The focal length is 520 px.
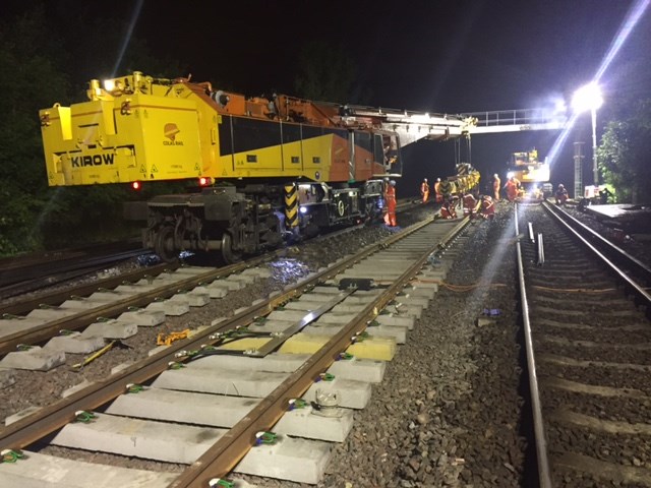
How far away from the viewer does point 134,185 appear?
907 cm

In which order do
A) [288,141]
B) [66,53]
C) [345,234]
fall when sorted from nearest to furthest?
[288,141], [345,234], [66,53]

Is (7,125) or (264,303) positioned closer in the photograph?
(264,303)

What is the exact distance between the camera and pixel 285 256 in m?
10.8

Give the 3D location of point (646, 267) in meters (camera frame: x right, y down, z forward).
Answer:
(5.23, 0.39, 8.50)

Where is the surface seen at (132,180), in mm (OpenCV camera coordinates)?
(-3113, -1027, 8422)

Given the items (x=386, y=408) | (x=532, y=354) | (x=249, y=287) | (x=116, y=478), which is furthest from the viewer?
(x=249, y=287)

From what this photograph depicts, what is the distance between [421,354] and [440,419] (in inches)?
54.1

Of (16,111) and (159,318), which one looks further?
(16,111)

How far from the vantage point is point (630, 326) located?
6.08 meters

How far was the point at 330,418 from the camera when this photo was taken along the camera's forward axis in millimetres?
3594

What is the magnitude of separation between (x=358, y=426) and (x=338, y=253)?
7.42 metres

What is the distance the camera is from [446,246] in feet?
38.9

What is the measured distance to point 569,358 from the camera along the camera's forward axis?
5168mm

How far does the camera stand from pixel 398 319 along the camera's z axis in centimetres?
603

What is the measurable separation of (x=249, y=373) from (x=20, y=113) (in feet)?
38.9

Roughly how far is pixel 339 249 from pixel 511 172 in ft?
77.0

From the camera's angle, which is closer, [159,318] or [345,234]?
[159,318]

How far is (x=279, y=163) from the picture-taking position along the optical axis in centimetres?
1102

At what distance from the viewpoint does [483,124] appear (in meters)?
38.3

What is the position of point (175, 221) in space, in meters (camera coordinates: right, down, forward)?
(-2.92, -0.45, 10.15)

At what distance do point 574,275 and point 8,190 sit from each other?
12.6 meters

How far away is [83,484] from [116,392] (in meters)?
1.18
